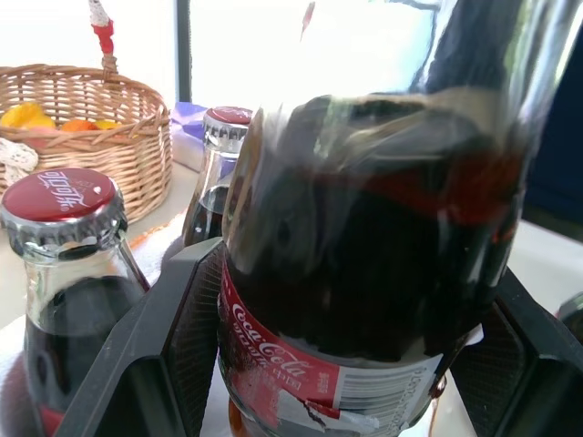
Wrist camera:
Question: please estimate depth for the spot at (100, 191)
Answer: Approx. 10.9 cm

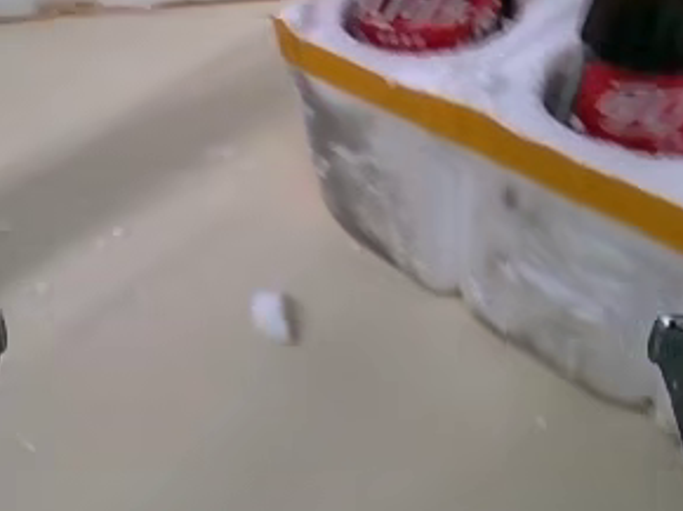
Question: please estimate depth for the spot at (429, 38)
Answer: Approx. 32.4 cm

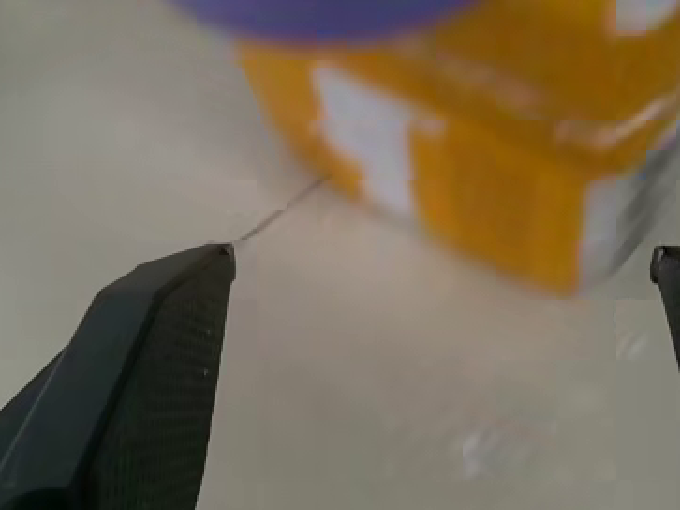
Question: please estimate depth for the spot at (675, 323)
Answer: Approx. 9.8 cm

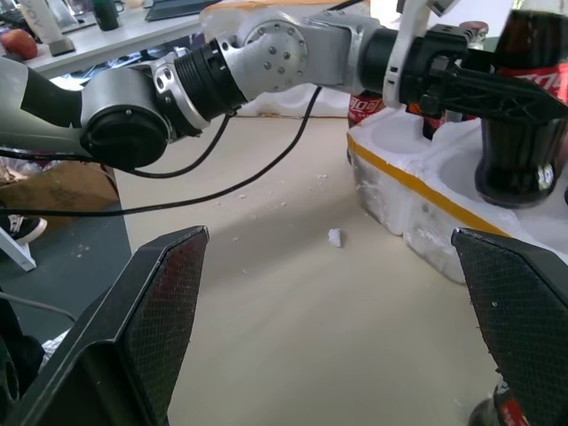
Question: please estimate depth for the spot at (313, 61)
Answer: Approx. 27.3 cm

